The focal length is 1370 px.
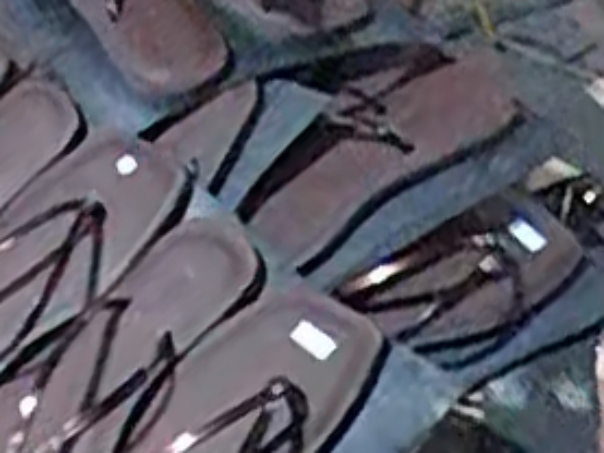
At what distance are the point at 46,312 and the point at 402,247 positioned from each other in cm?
22.3

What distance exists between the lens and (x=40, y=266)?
2.554 ft

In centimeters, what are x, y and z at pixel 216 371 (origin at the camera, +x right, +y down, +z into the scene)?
(-4.7, 8.0, 75.7)

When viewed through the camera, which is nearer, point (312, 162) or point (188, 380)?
point (188, 380)

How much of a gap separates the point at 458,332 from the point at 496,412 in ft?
0.17

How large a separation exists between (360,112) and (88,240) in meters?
0.21

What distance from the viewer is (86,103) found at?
854 millimetres

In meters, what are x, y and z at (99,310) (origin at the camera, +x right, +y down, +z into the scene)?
(-0.115, 0.048, 0.769)

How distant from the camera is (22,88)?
870 mm

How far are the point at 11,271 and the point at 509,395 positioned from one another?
0.996 ft

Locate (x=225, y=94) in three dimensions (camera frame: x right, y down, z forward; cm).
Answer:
(-4.8, -8.3, 85.6)

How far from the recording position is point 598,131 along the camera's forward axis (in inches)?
41.68

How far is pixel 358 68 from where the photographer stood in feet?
2.96

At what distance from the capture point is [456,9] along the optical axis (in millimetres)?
1250

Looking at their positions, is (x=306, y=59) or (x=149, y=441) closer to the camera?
(x=149, y=441)

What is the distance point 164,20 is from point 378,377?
0.943 feet

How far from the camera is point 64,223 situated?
2.566 feet

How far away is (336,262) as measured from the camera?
0.83m

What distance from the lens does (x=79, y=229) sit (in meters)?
0.78

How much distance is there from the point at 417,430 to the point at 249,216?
6.88 inches
